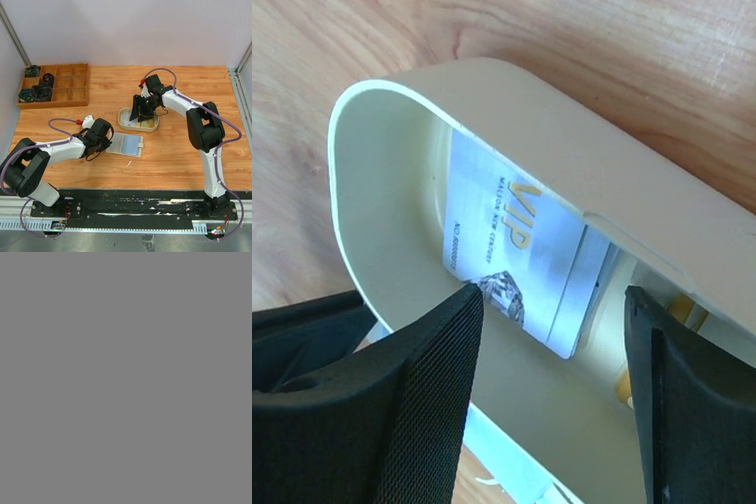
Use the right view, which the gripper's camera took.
**Depth to the oval tray located at (730,271), please. Measure in cm. Format: JSON**
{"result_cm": 9.5}

**Sideways, where's the oval tray located at (730,271) compared to the fingertips (cm)? Format: JSON Count right as positive.**
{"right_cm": 3.7}

